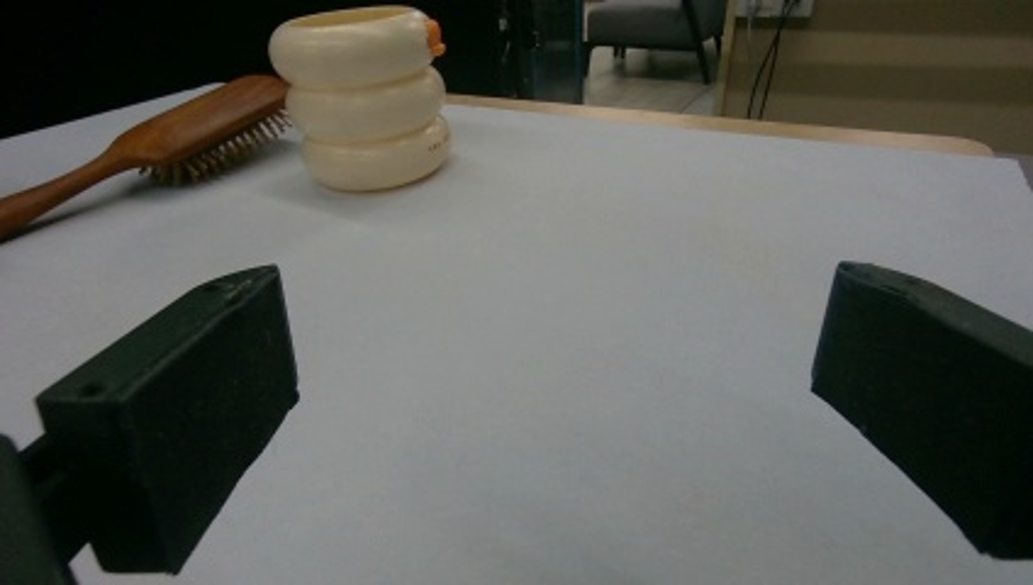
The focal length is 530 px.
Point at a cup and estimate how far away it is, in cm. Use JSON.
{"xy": [366, 98], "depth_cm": 31.4}
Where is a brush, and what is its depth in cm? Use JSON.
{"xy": [157, 135], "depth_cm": 36.2}
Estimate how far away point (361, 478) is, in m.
0.165
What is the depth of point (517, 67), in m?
1.677
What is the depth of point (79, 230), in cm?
33.4
